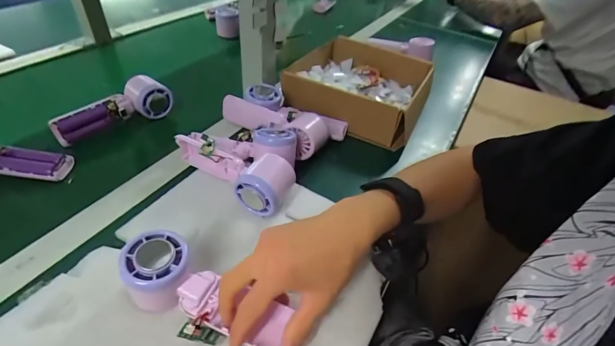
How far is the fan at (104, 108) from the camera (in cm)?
51.4
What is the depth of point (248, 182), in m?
0.392
